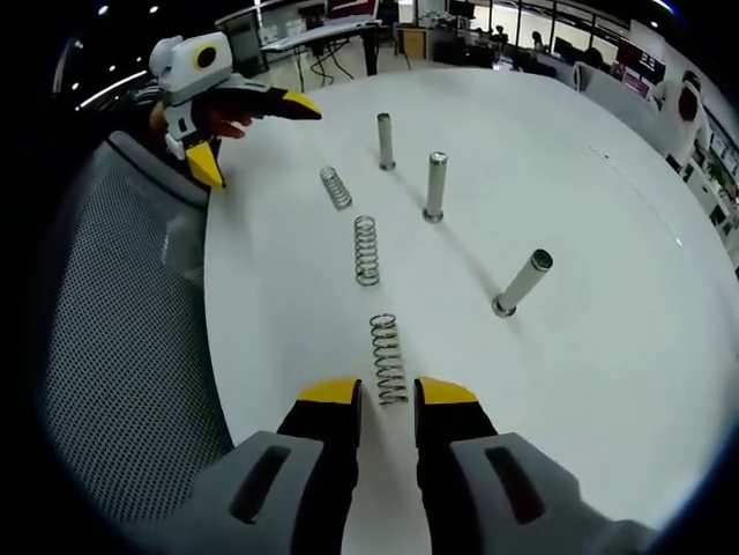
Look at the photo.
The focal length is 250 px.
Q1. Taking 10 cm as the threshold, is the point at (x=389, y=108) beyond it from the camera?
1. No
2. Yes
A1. 2

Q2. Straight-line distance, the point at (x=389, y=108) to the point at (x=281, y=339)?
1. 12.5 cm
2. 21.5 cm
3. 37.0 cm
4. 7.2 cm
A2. 3

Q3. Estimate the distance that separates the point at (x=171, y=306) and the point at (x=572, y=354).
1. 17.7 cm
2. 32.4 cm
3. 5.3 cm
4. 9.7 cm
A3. 2

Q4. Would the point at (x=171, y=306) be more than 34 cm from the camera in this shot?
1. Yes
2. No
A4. 2

